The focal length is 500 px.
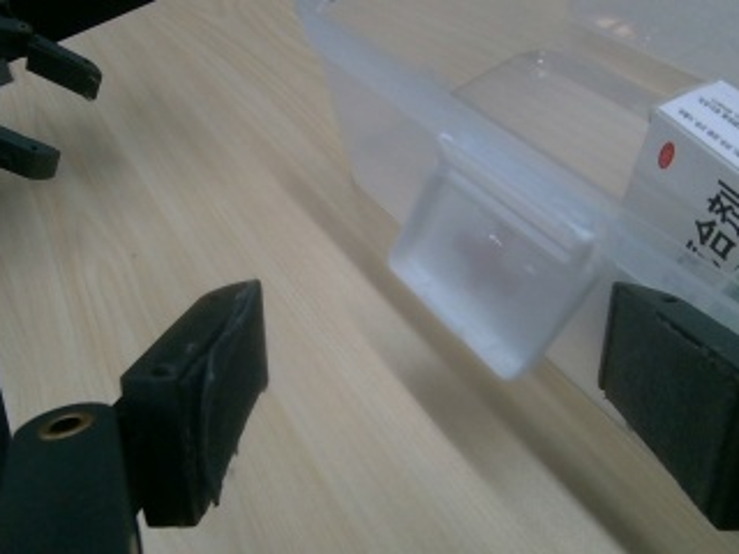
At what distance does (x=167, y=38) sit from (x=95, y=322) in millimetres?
292

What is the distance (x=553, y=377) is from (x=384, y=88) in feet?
0.461

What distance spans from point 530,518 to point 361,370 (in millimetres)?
93

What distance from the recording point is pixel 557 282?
0.476 ft

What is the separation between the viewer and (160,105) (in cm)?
38.7

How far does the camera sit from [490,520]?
0.189 m

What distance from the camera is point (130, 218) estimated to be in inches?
12.54

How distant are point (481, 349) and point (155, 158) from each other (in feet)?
0.916

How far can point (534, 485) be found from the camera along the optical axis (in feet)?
0.635

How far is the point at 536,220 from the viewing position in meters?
0.143

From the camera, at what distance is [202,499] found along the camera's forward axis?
0.236ft

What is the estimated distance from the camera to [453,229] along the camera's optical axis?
175 mm

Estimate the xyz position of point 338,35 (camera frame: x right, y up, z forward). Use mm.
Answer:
(-13, 101, 210)

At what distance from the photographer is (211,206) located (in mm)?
313

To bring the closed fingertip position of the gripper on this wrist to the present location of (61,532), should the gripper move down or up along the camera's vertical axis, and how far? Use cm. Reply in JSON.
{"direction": "down", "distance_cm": 1.8}

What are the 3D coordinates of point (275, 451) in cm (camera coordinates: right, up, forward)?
(-4.0, -7.5, 21.8)

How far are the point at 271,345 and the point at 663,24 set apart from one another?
1.131 ft

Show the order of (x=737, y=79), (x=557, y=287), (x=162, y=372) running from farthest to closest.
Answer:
(x=737, y=79)
(x=557, y=287)
(x=162, y=372)

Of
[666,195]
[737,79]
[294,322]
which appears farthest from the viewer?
[737,79]

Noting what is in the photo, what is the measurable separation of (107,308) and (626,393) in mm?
268

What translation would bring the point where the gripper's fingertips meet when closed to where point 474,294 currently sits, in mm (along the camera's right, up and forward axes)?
(24, 0, 61)

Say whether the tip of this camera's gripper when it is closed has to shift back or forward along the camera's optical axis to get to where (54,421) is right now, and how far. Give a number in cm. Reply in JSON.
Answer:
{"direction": "back", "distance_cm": 4.6}

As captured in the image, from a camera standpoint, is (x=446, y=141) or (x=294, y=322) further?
(x=294, y=322)

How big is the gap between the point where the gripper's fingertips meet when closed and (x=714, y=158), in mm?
106

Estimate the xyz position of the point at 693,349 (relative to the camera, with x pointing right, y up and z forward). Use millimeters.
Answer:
(49, -11, 73)

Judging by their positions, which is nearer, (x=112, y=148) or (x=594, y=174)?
(x=594, y=174)
